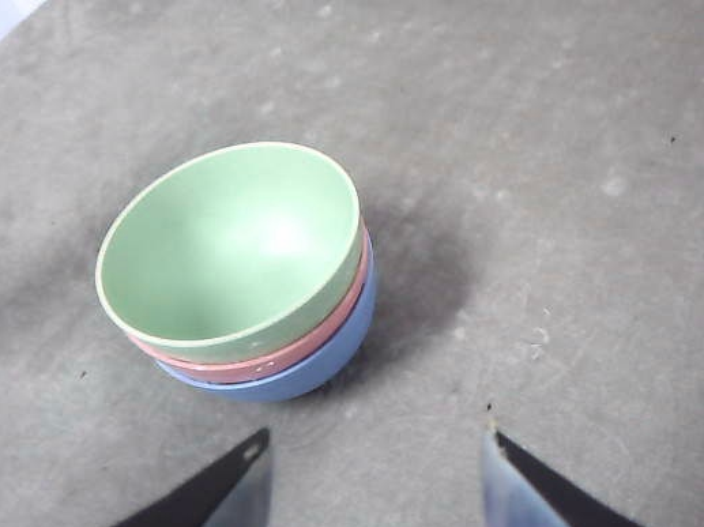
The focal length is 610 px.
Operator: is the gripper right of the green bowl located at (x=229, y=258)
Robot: Yes
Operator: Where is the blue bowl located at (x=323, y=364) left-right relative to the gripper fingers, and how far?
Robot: It comes to 31 mm to the left.
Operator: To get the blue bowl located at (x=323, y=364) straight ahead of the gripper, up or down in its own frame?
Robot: For pointing at the blue bowl located at (x=323, y=364), the required vertical shift in the tool frame is down.
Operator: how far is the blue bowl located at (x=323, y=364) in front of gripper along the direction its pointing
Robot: 199 mm from the fingertips.
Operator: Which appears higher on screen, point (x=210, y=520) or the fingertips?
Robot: In the image, the fingertips appear higher than point (x=210, y=520).
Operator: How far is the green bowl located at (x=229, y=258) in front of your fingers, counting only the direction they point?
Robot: It's 294 mm.
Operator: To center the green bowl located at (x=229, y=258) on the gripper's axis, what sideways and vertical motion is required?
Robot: It's 102 mm to the left and 37 mm down in the gripper's frame.
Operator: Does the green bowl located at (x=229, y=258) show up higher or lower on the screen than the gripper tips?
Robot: In the photo, the green bowl located at (x=229, y=258) appears higher than the gripper tips.
